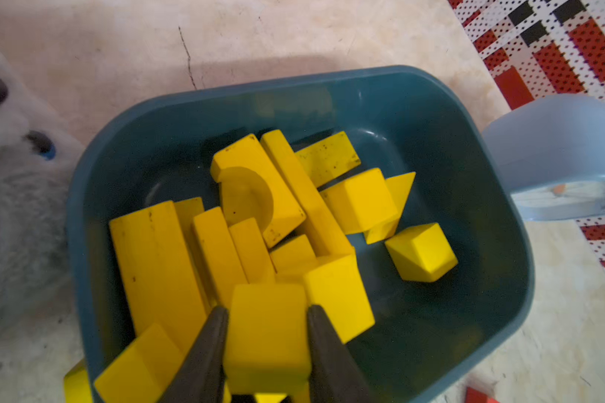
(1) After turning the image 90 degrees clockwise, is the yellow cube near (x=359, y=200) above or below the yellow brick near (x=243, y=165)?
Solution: below
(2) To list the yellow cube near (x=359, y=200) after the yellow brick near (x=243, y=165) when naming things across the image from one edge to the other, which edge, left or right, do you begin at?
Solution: left
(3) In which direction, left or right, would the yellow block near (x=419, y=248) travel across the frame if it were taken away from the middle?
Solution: right
